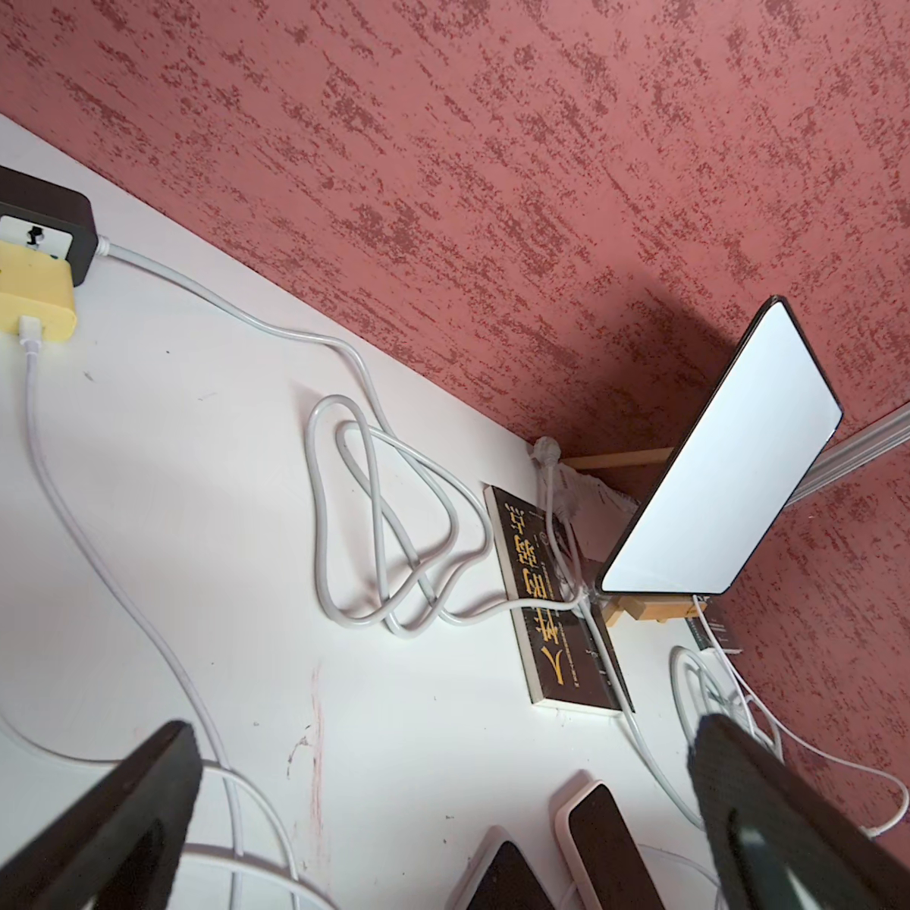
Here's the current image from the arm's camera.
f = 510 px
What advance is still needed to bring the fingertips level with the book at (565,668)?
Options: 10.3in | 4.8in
10.3in
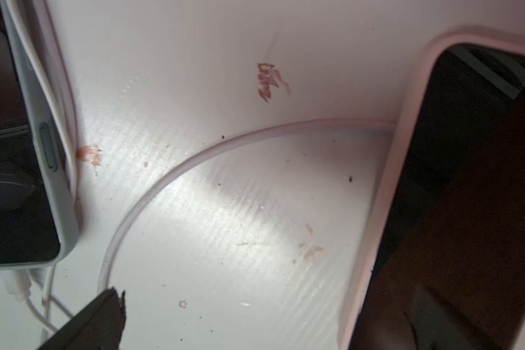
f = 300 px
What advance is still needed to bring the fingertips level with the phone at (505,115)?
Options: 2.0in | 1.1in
2.0in
